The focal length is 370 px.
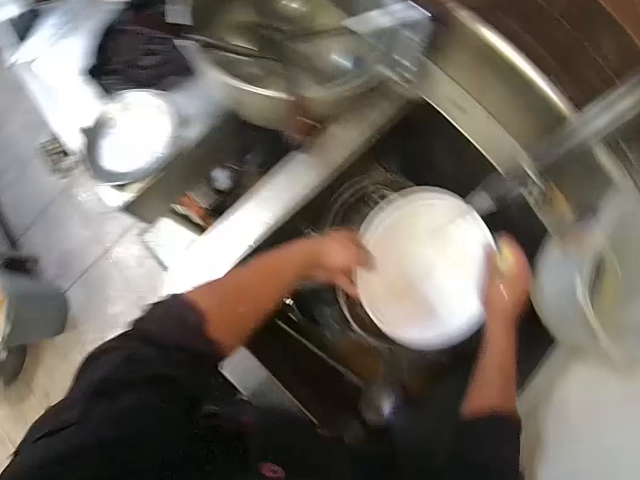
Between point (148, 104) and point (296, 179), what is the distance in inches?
13.28

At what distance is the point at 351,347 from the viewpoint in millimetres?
838

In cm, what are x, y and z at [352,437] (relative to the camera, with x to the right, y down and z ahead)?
(10.1, 50.4, 86.2)

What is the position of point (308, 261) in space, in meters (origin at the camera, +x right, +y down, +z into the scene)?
(-0.015, 0.028, 0.490)

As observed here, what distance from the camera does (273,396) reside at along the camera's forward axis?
1.781 ft

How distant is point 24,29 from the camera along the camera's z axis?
733 mm

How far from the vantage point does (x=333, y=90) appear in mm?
478

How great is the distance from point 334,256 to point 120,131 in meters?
0.491

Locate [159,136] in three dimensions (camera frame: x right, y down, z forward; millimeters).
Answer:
(-303, -201, 649)

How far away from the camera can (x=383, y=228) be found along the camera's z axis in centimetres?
54.3

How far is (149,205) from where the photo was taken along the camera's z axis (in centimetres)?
80.3

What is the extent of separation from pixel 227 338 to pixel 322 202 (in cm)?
48.4

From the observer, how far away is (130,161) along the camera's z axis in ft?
2.145

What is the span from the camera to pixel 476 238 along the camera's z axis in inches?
20.92

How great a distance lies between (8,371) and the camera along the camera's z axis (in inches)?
51.13
